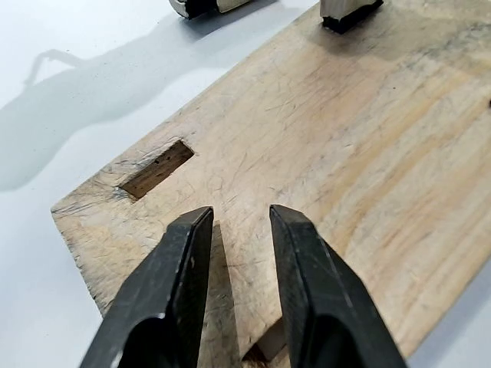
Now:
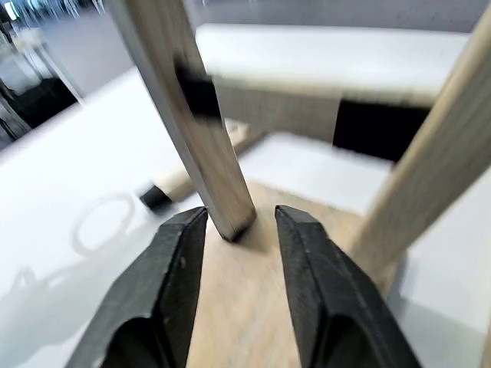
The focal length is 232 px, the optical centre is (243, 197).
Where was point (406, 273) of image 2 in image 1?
out of view
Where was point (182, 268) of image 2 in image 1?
on the gripper
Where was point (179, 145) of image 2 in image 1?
out of view
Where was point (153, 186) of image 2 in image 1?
out of view
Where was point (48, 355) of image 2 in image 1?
[34, 169]
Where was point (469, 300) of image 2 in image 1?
out of view
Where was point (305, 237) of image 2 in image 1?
on the gripper
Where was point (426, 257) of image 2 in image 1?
out of view
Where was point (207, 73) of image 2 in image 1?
out of view
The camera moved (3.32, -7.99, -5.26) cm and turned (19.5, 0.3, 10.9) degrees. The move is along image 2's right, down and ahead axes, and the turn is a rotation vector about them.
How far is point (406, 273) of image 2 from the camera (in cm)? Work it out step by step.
Match in image 1: out of view, so can't triangulate
Depth by eye: about 17.1 cm
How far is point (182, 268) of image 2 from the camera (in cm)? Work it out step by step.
Match in image 1: it moves with the camera, so can't triangulate
Depth by eye: about 6.6 cm
